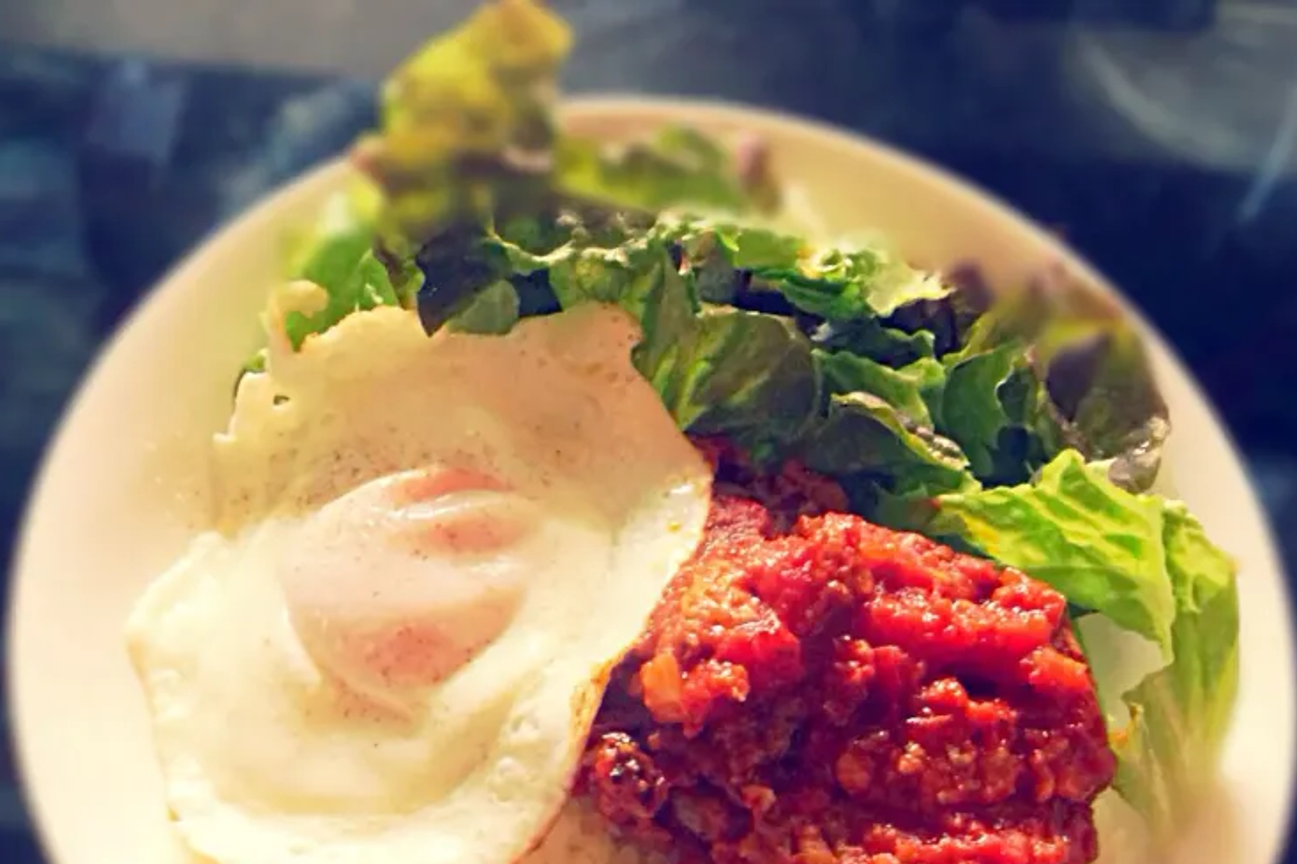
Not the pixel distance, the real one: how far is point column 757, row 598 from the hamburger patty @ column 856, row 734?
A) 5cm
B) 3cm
B) 3cm

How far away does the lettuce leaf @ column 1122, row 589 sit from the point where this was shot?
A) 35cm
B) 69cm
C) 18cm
A) 35cm

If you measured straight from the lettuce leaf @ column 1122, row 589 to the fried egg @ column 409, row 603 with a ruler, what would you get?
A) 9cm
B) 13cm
B) 13cm

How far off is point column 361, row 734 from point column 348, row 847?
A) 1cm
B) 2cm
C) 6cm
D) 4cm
B) 2cm

